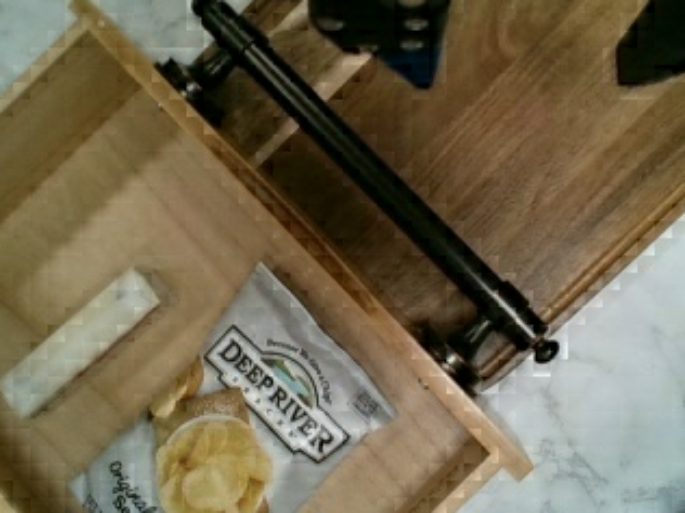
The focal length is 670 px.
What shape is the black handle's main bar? A long, straight cylinder
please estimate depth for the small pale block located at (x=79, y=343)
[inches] Around 17.1 in.
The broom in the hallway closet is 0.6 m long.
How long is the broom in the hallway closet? The broom in the hallway closet is 0.6 m long.
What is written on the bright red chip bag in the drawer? The chip bag is silvery grey rather than red, and it reads "Deep River Snacks".
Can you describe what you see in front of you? I'm looking down at an open wooden drawer with a dark metal bar handle on its front. Inside are a bag of chips and a pale, oblong item. Around it are a brown wooden surface and a white marbled surface with grey veining.
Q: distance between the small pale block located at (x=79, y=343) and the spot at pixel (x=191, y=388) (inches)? Just about 3.0 in.
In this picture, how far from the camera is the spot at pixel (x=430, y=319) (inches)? Roughly 17.6 in from the viewpoint.
